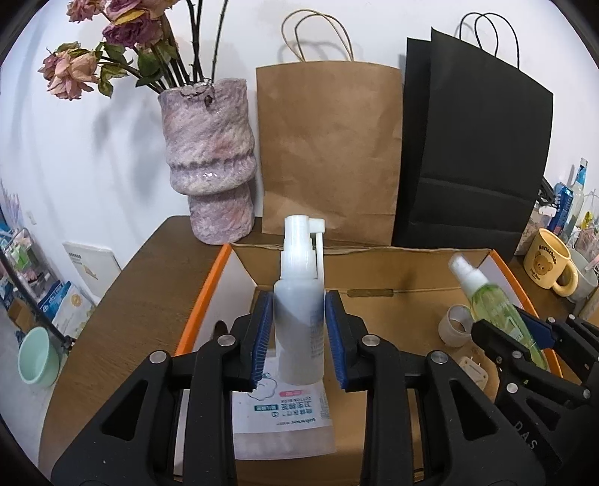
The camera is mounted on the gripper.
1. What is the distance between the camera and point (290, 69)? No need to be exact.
That's 10 in.
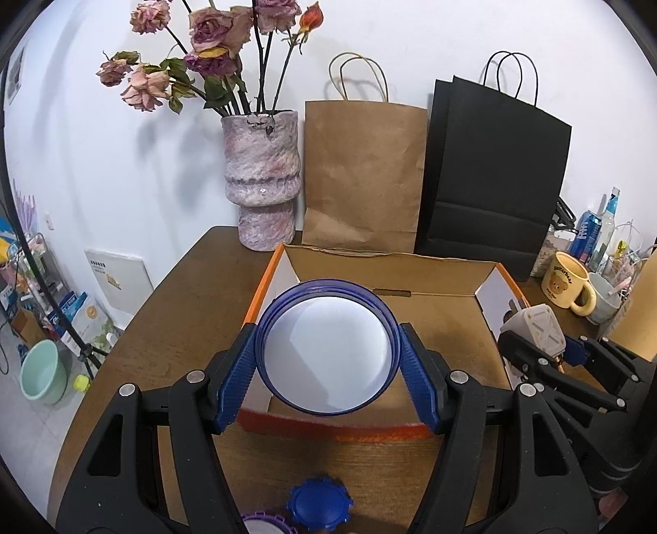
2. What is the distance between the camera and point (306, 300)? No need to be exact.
That's 5 in.
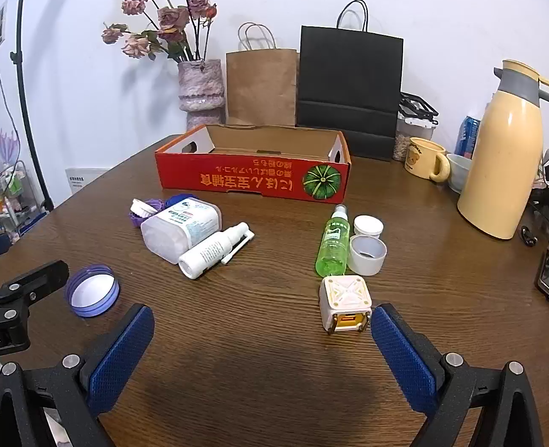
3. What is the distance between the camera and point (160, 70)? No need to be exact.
That's 27 in.
